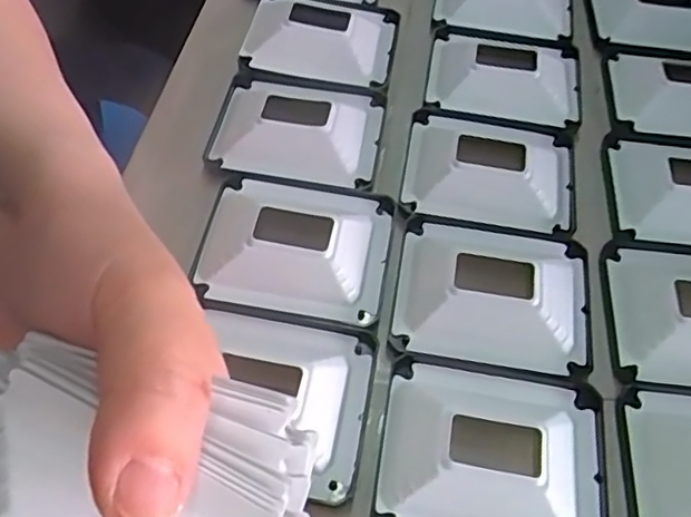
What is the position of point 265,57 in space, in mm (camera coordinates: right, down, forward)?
(-41, -104, 346)

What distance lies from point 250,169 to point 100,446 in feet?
0.654

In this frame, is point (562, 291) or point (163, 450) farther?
point (562, 291)

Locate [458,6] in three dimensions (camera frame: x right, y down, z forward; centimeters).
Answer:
(6.7, -14.9, 39.5)

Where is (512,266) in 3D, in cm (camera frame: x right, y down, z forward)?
(6.8, 0.3, 27.5)

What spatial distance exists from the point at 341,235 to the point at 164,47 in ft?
1.624

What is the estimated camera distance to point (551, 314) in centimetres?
26.5

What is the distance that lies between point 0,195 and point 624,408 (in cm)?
22.8

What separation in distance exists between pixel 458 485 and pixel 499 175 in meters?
0.143

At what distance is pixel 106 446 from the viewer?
0.402 feet

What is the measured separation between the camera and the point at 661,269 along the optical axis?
289 millimetres

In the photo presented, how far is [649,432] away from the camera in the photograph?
0.824ft

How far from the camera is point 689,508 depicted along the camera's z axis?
227 millimetres

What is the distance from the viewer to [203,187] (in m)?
0.310

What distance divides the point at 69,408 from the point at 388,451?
0.419 feet

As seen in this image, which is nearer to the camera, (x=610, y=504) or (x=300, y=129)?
(x=610, y=504)

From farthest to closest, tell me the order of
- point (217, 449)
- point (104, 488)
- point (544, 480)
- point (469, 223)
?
point (469, 223) > point (544, 480) > point (217, 449) > point (104, 488)

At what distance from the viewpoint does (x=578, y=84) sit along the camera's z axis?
36.9cm

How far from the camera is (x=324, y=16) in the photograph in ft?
1.174

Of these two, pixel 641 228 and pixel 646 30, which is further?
pixel 646 30

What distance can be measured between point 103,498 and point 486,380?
6.66 inches

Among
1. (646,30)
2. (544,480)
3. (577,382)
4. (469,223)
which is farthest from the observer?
(646,30)

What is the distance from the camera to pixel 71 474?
0.135 m
